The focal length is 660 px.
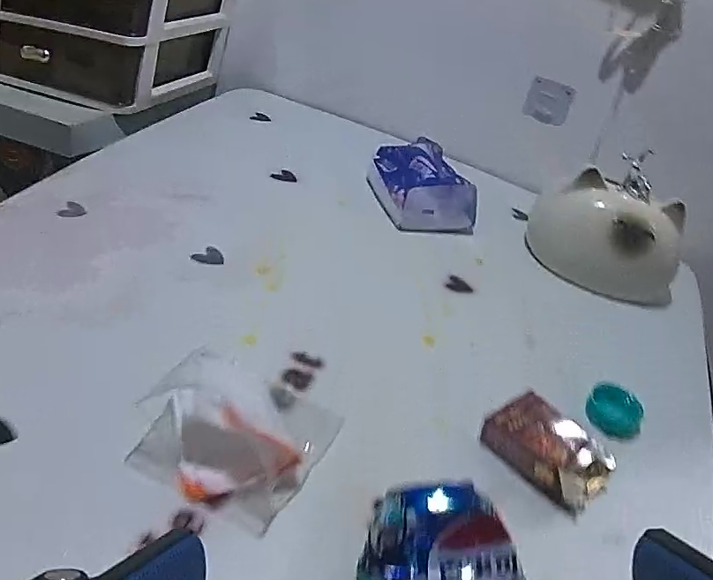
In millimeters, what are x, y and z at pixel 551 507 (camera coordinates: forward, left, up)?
(411, -131, -144)

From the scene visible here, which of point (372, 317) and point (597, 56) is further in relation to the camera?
point (597, 56)

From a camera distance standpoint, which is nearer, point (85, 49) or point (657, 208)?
point (657, 208)

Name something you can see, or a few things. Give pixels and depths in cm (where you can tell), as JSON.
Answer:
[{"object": "cat-shaped ceramic jar", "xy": [606, 251], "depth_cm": 64.0}, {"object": "clear plastic bag", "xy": [231, 440]}, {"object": "teal cap", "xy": [613, 408], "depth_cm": 49.7}, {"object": "red-brown snack wrapper", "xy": [550, 448], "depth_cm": 42.3}, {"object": "blue tissue pack", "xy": [422, 189], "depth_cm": 66.1}]

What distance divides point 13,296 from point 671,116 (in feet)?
2.434

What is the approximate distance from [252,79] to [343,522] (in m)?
0.740

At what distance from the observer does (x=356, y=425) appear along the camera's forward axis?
1.432ft

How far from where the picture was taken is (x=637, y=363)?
1.903 feet

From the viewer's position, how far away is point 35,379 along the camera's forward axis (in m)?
0.403

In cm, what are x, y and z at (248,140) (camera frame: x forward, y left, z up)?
(77.7, 13.1, 18.1)

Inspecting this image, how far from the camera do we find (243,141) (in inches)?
30.46

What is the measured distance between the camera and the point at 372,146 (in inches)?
33.51

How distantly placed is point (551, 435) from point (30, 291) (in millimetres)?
405

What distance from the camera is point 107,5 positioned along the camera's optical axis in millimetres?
713

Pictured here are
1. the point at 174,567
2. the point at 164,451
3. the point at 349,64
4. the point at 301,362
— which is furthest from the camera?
the point at 349,64

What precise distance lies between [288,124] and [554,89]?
343mm

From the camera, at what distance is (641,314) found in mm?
664

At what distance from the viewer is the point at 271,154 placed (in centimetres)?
76.1
